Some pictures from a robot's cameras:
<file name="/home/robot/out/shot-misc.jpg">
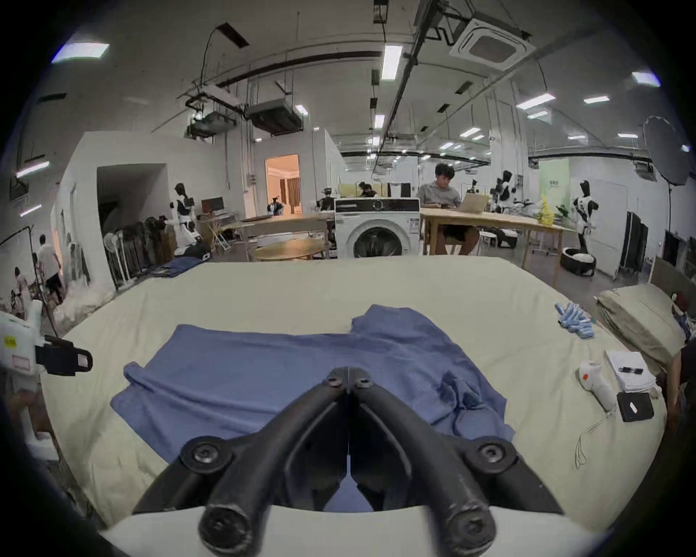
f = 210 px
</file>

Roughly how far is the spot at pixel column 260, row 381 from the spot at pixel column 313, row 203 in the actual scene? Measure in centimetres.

~626.7cm

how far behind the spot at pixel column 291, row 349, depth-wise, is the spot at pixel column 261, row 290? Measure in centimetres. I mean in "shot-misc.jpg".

The spot at pixel column 261, row 290 is farther by 29.5cm.

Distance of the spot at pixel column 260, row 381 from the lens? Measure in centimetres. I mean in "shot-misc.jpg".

About 29.3cm from the camera.

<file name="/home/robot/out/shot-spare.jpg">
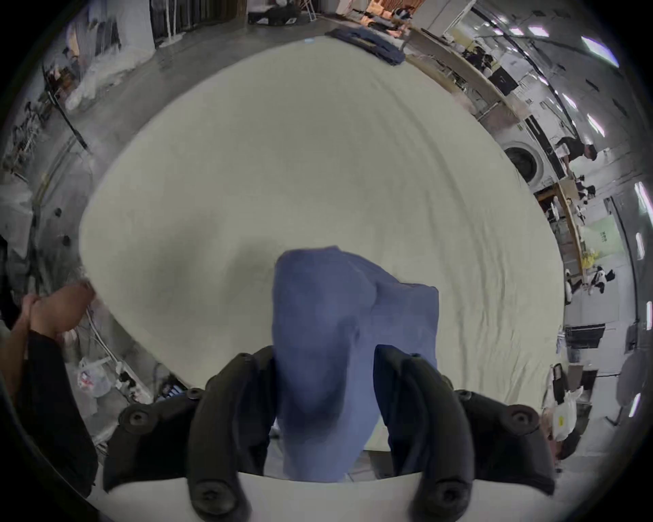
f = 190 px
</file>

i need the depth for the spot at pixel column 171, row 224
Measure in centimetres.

Close to 17.4cm.

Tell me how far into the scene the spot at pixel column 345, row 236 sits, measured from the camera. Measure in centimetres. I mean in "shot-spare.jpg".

Maybe 22.6cm.

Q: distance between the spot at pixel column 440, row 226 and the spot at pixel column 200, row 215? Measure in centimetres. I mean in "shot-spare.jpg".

Estimated: 33.8cm.

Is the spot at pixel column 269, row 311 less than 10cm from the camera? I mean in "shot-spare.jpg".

Nope

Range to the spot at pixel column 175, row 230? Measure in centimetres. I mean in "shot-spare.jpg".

Somewhere near 17.5cm.

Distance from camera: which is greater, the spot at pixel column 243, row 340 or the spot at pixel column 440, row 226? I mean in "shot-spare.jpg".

The spot at pixel column 440, row 226 sits farther back.

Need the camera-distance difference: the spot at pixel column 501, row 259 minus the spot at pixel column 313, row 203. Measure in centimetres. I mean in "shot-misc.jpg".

Looks like -509.3cm.

